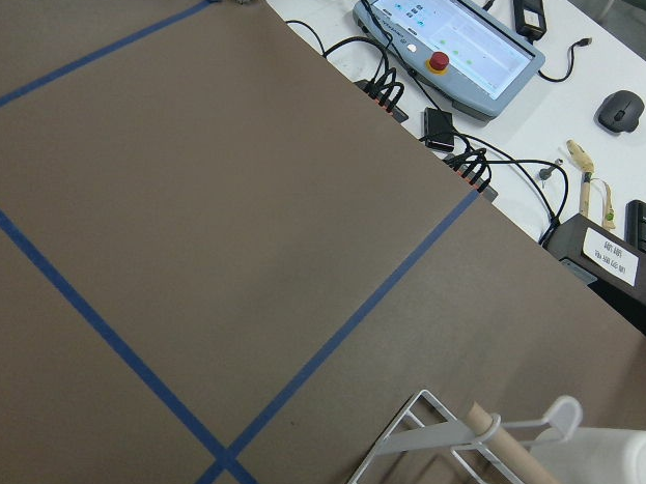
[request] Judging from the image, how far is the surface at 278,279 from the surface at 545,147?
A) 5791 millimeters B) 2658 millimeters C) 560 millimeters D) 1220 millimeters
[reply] C) 560 millimeters
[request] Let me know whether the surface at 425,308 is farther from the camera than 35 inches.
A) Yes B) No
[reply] B) No
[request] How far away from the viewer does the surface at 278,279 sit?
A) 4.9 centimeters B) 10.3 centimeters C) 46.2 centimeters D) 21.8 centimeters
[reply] C) 46.2 centimeters
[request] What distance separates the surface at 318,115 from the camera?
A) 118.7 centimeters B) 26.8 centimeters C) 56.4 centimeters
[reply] C) 56.4 centimeters
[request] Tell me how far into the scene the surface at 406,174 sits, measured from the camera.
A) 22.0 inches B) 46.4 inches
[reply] A) 22.0 inches
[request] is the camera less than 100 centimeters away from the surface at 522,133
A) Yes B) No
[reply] A) Yes
